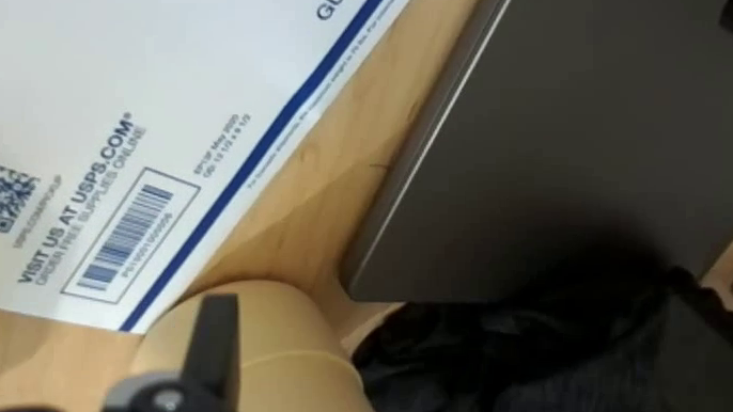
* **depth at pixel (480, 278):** 15 inches
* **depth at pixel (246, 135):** 11 inches
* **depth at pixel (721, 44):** 14 inches
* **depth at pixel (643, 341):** 15 inches
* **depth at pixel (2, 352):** 12 inches
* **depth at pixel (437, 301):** 15 inches
